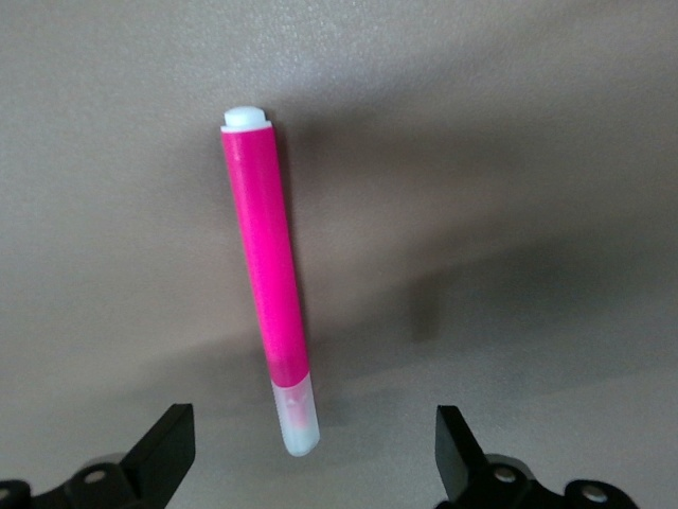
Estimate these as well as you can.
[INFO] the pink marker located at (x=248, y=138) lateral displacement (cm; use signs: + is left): +1.7
